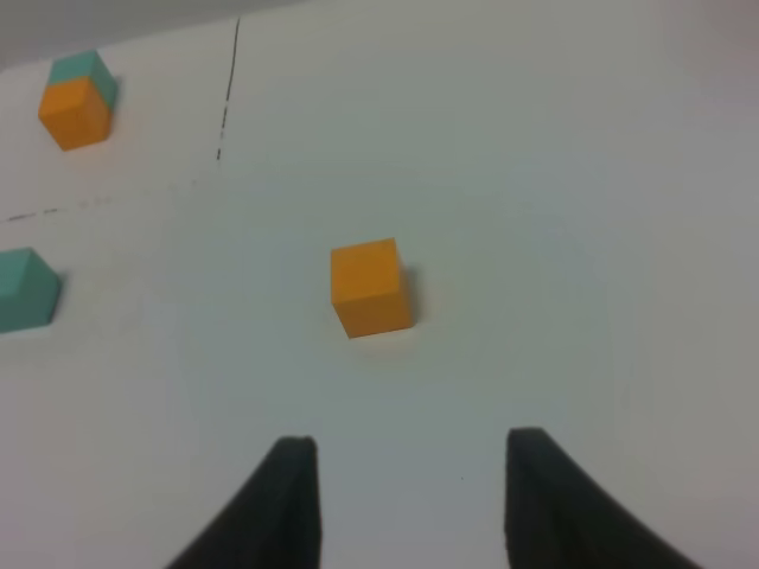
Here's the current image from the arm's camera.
Question: Does a rightward nudge carry the teal cube at pixel (x=30, y=285) toward the centre or away from the centre of the image?
Answer: toward the centre

Question: Pulling the teal cube at pixel (x=30, y=285) to centre it in the picture: is the leading edge its left or right side?
Answer: right

